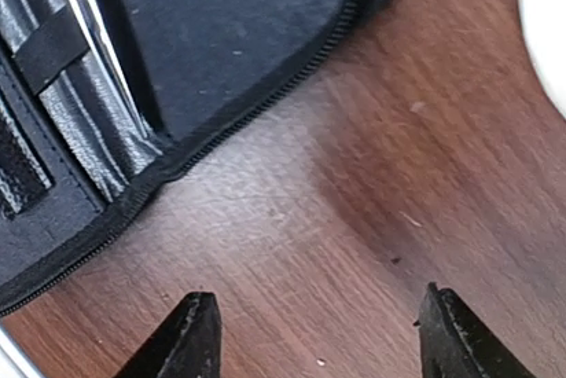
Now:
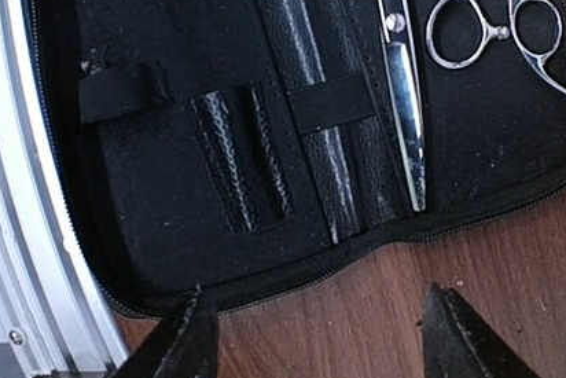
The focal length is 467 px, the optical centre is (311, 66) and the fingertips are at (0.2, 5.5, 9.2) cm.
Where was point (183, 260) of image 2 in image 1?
out of view
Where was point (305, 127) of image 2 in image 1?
[37, 85]
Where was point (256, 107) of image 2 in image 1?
out of view
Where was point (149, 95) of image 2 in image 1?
out of view
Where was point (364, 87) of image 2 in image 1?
[71, 20]
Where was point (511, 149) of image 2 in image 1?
[254, 23]
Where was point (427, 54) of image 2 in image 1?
out of view
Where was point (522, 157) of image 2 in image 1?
[272, 27]
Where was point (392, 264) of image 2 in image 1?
[180, 210]
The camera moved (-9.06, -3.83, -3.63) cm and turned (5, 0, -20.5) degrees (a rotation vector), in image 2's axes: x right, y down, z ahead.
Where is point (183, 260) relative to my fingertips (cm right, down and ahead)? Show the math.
Match in image 1: out of view, so can't triangulate
Depth ~ 15.9 cm
Right of the camera ~ -4.8 cm
Down from the camera ~ 7.2 cm
From the fingertips = (right, down, depth) - fingertips = (-4.8, 7.2, 15.9) - (0.2, 5.5, 9.2) = (-5.0, 1.7, 6.7) cm
Would closing now pinch that exact spot? no
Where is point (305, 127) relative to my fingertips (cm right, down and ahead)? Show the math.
Match in image 1: (37, 85)
Lens distortion: too large to triangulate
Depth ~ 17.7 cm
Right of the camera = (x - centre x) * depth / focal length = (305 - 311) * 17.7 / 467 = -0.2 cm
Down from the camera = (y - centre y) * depth / focal length = (127 - 66) * 17.7 / 467 = 2.3 cm
From the fingertips = (right, down, depth) - fingertips = (-0.2, 2.3, 17.7) - (0.2, 5.5, 9.2) = (-0.4, -3.2, 8.5) cm
Would closing now pinch that exact spot? no
